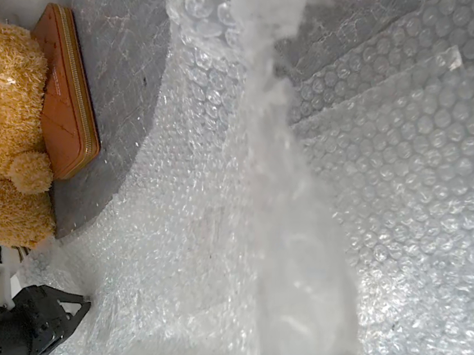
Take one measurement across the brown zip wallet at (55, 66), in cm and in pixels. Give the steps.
Actual span ≈ 19.6 cm
Edge pixels: (44, 10), (78, 171)
Span in pixels = √((78 - 44)² + (171 - 10)²) = 165 px
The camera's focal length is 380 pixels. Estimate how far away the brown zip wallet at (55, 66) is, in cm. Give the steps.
Depth = focal length × actual span / span in pixels = 380 × 19.6 / 165 = 45.1 cm
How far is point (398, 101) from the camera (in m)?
0.239
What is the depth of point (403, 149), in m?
0.239
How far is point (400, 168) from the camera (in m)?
0.241
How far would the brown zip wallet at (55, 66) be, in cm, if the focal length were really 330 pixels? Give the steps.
Depth = focal length × actual span / span in pixels = 330 × 19.6 / 165 = 39.2 cm
